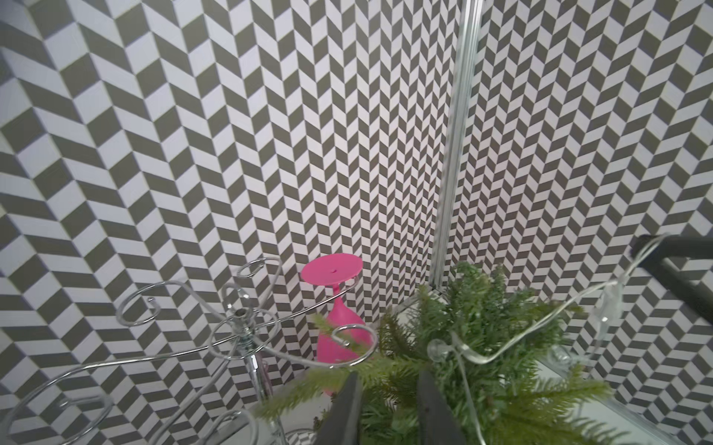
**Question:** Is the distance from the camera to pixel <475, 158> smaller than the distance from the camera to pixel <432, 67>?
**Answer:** Nope.

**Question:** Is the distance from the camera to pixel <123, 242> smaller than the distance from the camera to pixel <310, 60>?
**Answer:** Yep.

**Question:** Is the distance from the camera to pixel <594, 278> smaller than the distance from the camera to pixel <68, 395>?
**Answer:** Nope.

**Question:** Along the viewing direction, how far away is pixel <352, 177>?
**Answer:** 0.472 m.

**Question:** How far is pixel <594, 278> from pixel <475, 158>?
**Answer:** 0.330 m.

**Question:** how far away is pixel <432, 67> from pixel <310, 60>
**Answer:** 0.271 m.

